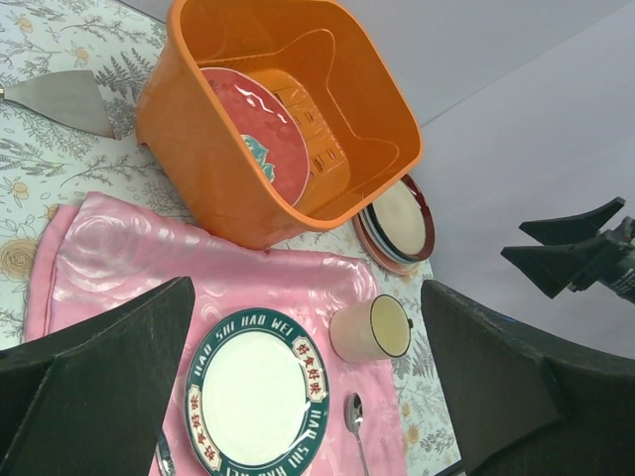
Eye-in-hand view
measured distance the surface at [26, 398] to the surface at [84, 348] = 18 mm.
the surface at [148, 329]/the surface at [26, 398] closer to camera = The surface at [26, 398].
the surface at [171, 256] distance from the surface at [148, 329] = 329 mm.
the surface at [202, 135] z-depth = 379 mm.
